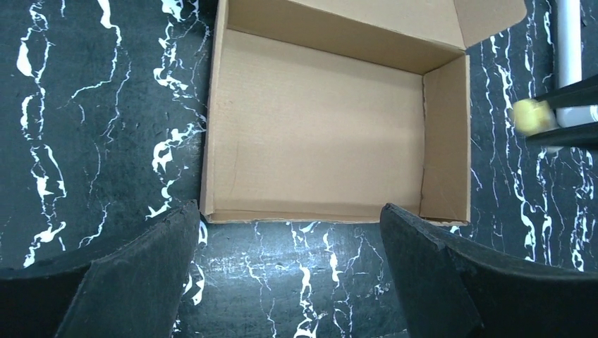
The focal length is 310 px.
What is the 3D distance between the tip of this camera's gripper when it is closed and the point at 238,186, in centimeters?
15.0

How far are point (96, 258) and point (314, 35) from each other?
0.939 feet

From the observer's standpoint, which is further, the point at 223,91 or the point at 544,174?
the point at 544,174

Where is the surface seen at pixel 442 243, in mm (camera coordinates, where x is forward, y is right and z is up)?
(91, 45, -21)

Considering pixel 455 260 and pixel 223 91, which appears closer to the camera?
pixel 455 260

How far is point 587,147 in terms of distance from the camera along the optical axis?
213 mm

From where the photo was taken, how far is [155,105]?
271 mm

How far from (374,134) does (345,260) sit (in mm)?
144

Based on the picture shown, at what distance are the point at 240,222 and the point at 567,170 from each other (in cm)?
51.0

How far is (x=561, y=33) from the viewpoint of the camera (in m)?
0.461

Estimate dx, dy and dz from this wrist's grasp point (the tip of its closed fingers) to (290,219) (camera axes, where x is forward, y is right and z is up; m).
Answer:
(0.130, -0.001, -0.026)

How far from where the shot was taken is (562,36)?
459 mm

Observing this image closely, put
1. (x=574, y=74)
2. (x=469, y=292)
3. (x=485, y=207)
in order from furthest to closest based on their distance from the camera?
(x=574, y=74)
(x=485, y=207)
(x=469, y=292)

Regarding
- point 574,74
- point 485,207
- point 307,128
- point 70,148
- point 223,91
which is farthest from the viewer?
point 574,74

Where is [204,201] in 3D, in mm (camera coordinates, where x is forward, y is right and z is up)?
(240, -70, -23)

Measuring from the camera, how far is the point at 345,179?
0.330m

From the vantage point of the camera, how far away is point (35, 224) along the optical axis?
23.5 centimetres

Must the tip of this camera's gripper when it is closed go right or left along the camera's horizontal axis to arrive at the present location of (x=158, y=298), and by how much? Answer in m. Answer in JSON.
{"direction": "left", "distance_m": 0.045}

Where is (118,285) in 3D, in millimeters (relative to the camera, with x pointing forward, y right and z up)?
(81, -47, -30)

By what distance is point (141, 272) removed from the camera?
0.093 meters

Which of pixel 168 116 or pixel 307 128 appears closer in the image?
pixel 168 116

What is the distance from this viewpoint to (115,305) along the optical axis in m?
0.080

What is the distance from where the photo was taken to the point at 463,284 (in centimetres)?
7.6

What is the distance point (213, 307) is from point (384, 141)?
0.250 m

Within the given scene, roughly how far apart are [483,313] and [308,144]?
0.258m

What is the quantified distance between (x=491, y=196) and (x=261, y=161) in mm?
319

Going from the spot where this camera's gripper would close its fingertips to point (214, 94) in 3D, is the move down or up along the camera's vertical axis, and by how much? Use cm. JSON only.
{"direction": "up", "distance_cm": 7.6}
